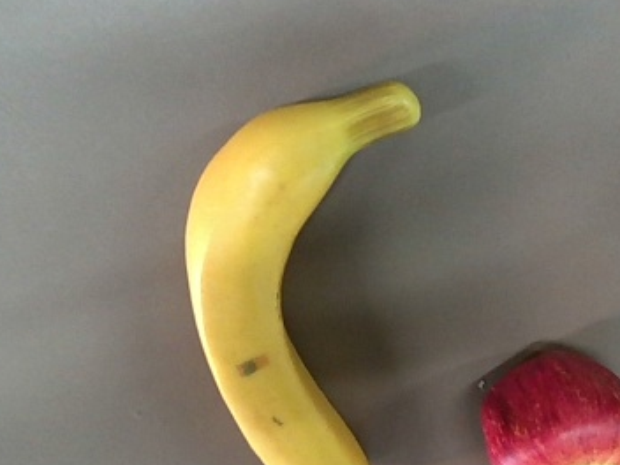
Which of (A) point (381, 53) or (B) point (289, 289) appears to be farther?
(B) point (289, 289)

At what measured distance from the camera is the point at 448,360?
0.904 feet

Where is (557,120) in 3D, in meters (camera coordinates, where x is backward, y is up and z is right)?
(-0.237, 0.040, 0.088)

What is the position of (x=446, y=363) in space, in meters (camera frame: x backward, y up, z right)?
(-0.276, -0.054, 0.057)

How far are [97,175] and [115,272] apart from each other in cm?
3.8

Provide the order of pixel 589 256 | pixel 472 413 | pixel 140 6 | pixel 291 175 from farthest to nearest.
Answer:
pixel 472 413
pixel 589 256
pixel 140 6
pixel 291 175

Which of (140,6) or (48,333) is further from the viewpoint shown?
(48,333)

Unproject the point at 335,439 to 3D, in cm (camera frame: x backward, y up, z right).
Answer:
(-24.5, -7.6, 0.9)

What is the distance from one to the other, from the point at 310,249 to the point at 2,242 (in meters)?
0.112

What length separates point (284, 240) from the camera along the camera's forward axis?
216 mm

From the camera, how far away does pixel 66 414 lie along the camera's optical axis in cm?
28.8

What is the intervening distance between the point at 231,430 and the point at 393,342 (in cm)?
8.0

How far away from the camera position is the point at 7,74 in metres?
0.236

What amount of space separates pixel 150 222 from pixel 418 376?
123 millimetres

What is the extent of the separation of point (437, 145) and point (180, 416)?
6.06 inches

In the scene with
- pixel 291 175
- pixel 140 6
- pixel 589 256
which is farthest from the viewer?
pixel 589 256

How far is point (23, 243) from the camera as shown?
0.259 meters

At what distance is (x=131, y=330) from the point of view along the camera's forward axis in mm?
272

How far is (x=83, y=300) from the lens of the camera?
0.268 metres

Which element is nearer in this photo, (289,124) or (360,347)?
(289,124)

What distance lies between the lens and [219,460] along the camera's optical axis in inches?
11.65

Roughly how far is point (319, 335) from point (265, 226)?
78mm

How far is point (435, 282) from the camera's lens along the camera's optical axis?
0.263 metres
